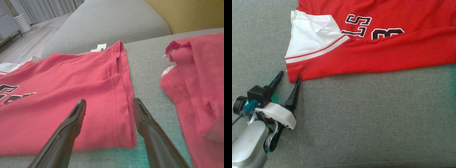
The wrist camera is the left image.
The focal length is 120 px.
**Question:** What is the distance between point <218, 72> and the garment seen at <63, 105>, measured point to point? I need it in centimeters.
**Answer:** 16.6 centimeters

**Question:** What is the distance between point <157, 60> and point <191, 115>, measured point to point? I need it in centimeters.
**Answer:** 11.7 centimeters

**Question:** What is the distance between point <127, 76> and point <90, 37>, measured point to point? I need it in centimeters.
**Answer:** 34.0 centimeters

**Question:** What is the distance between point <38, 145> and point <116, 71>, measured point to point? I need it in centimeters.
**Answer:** 13.8 centimeters

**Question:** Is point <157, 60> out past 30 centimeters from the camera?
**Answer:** no

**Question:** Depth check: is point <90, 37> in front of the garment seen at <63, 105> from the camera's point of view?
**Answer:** no

